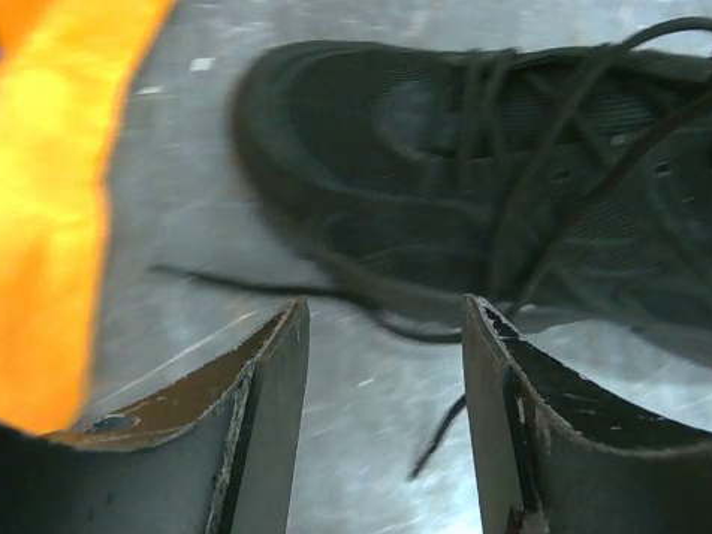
In the photo, the shoe is found to the right of the gripper.
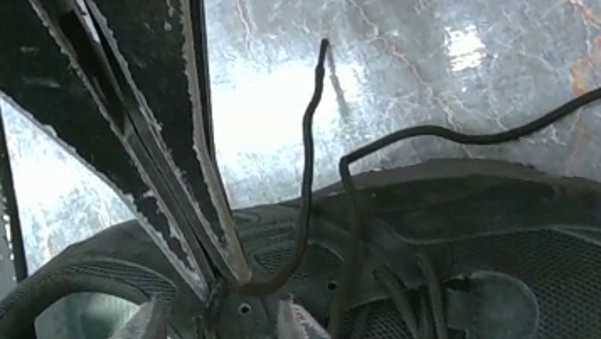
In the photo, the shoe at <509, 292> is found to the right of the gripper.
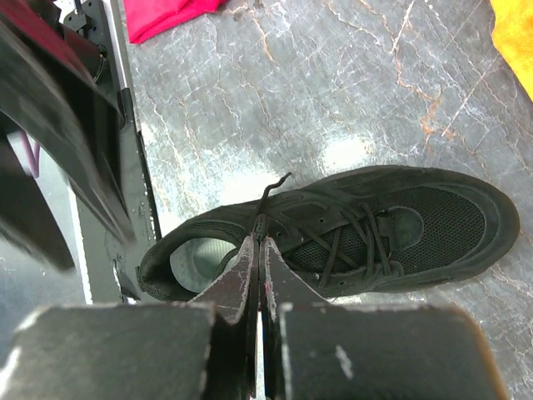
In the photo, the shoe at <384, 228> is found to the right of the gripper.
